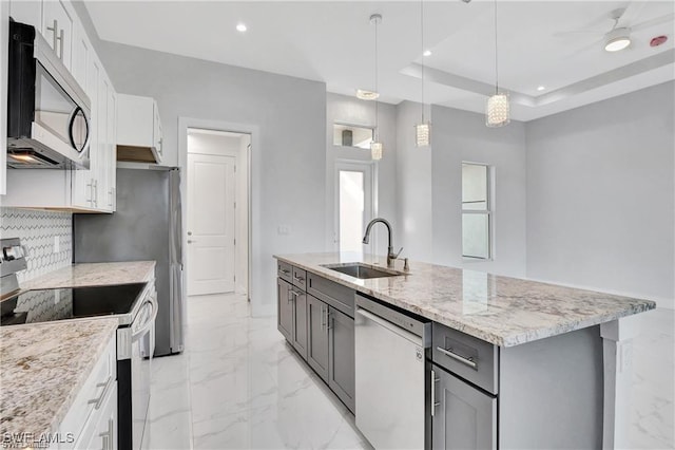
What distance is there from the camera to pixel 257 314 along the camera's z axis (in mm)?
4203

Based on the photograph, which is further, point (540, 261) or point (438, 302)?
point (540, 261)

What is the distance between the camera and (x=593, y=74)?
187 inches

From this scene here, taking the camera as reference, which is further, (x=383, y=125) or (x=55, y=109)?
(x=383, y=125)

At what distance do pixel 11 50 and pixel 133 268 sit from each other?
1.70 metres

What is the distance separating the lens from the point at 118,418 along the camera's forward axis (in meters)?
1.36

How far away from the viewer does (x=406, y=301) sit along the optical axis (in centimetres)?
138

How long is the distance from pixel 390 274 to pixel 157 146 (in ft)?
7.77

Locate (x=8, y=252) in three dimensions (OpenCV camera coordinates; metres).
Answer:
(-1.63, 0.14, 1.66)

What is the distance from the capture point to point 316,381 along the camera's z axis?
250cm

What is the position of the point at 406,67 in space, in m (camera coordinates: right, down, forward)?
(0.89, -2.03, 4.29)

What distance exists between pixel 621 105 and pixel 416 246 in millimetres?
3705

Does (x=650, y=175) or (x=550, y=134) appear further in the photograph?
(x=550, y=134)

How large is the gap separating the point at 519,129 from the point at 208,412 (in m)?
6.72

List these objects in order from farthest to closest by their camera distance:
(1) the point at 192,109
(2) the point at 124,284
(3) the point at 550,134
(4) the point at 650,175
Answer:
1. (3) the point at 550,134
2. (4) the point at 650,175
3. (1) the point at 192,109
4. (2) the point at 124,284

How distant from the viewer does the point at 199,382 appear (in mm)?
2533

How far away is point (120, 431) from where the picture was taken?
1.36 meters

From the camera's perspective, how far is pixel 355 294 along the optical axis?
5.99 feet

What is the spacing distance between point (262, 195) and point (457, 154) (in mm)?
3443

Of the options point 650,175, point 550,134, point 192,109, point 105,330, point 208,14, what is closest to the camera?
point 105,330

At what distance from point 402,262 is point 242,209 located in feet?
13.0

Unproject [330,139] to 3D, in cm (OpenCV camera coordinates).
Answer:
(-12, -144, 566)

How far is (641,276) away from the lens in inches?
189
